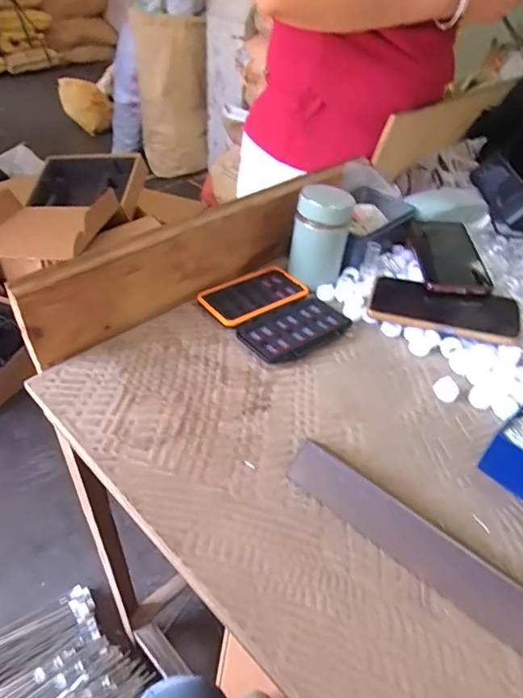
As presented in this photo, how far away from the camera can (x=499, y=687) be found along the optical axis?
0.995 feet

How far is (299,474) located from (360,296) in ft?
0.907

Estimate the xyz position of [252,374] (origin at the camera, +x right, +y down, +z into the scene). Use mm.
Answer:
(-10, 26, 498)

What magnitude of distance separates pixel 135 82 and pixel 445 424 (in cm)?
259.7

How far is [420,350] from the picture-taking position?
1.787 ft

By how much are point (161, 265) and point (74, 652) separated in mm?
748

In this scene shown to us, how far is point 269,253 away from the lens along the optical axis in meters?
0.667

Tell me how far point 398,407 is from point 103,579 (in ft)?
2.968

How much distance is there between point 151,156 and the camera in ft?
8.530

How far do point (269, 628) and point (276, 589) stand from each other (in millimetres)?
25

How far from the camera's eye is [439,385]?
49.0 centimetres

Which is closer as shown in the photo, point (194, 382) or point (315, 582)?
point (315, 582)

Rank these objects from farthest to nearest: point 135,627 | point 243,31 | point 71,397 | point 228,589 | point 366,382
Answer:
point 243,31, point 135,627, point 366,382, point 71,397, point 228,589

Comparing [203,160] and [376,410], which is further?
[203,160]

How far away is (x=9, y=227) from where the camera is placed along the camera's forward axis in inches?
56.52

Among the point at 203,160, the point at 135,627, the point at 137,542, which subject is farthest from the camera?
the point at 203,160

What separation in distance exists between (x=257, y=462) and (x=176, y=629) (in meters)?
0.794

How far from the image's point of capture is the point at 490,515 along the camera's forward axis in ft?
1.296

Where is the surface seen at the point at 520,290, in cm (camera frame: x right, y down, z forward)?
(30.9, -7.0, 57.8)

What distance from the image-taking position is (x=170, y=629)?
3.336 ft

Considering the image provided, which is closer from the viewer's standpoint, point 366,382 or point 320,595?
point 320,595

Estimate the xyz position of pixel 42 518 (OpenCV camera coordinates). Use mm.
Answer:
(-531, 410, 1166)

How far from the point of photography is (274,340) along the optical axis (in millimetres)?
533
